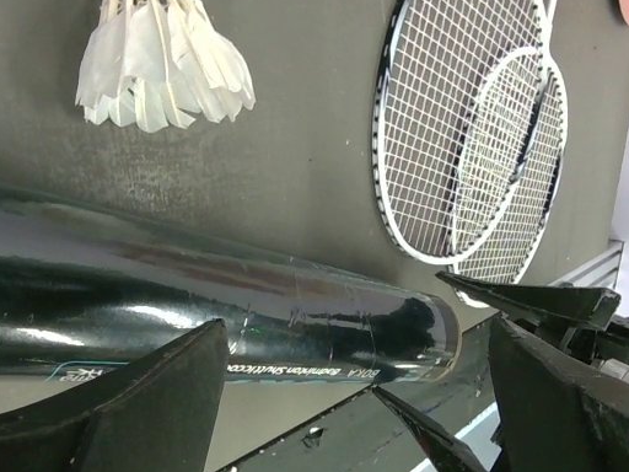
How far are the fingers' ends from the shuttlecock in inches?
about 4.5 inches
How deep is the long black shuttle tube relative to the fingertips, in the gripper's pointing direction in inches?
about 0.5 inches
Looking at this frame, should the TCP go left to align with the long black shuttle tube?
yes
